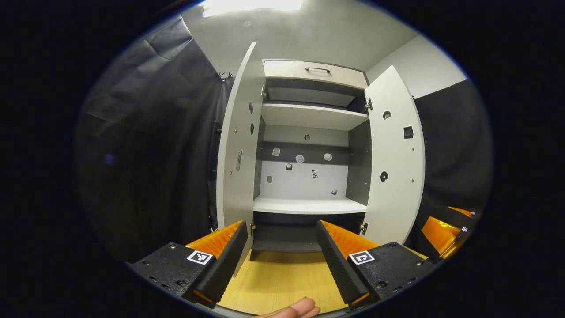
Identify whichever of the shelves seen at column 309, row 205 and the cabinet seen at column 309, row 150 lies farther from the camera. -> The cabinet
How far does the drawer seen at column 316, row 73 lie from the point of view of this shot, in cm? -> 51.0 centimeters
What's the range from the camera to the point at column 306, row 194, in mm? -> 761 millimeters
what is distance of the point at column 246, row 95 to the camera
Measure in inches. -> 12.9 inches
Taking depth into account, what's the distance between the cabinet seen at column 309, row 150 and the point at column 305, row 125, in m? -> 0.155 meters
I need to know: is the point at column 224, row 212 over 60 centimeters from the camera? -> No
